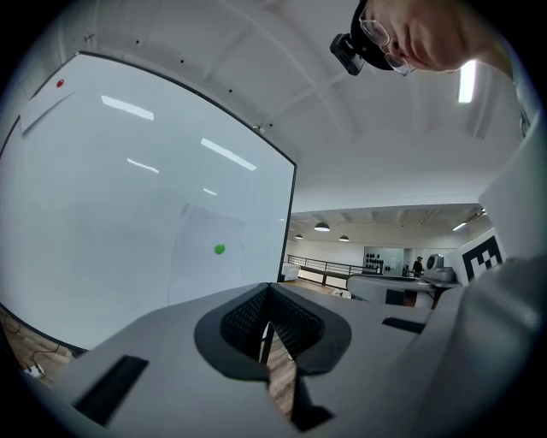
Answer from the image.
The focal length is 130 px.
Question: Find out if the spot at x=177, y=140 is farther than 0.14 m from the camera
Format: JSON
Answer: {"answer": true}

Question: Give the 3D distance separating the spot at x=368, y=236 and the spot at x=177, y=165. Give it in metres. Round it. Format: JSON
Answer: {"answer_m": 6.9}

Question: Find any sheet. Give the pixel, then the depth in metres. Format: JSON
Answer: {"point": [206, 252], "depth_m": 0.3}

